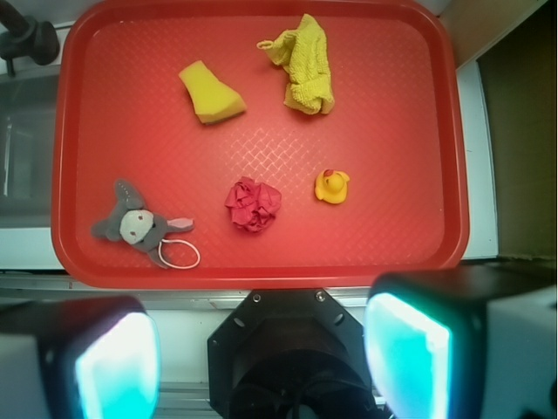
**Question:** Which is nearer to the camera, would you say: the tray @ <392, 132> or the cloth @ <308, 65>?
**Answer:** The cloth

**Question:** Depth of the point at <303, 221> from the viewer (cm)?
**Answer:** Roughly 29.0 cm

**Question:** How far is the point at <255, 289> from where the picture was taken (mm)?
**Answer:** Roughly 278 mm

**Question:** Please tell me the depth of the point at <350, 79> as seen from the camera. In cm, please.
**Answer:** Roughly 29.9 cm

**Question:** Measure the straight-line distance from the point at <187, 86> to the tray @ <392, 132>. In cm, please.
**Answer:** Roughly 21.2 cm

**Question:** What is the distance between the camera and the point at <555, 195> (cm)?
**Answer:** Roughly 22.8 cm

